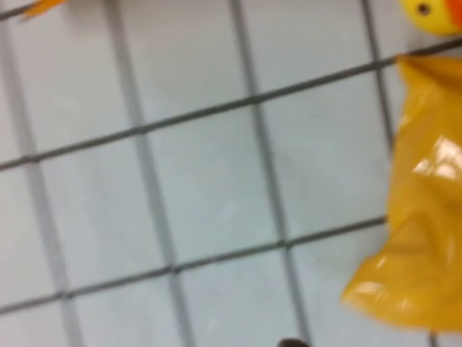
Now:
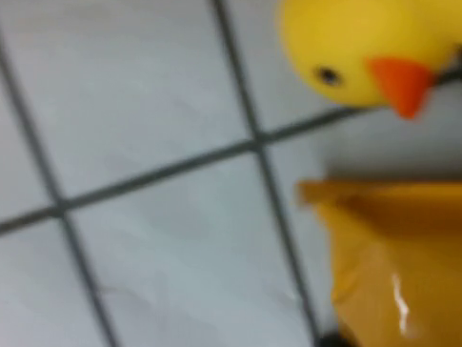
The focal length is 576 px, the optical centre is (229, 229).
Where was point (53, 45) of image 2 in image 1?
[261, 17]
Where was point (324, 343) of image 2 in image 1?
on the gripper
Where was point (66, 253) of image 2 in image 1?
[248, 142]
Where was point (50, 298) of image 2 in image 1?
[233, 171]
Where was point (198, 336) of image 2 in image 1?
[321, 206]
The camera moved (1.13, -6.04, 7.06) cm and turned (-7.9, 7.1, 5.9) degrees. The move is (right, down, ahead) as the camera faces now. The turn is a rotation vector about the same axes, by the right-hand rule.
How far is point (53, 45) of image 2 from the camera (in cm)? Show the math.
Match in image 1: (261, 17)
Lens distortion: small
With the camera's turn undone = (261, 17) rotated by (7.9, -7.1, -5.9) degrees = (162, -78)
Shift in y = -78 - 45 = -123 px
Pixels from centre = -78 - 229 = -307 px
Depth = (focal length * move down - pixels from centre * move ahead) / shift = (576 * (-6.04) - (-307) * 7.06) / (-123) = (-3479.04 - (-2167.42)) / (-123) = -1311.62 / (-123) = 10.7 cm
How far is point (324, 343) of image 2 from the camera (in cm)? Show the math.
Match in image 1: it moves with the camera, so can't triangulate
Depth ≈ 11.2 cm
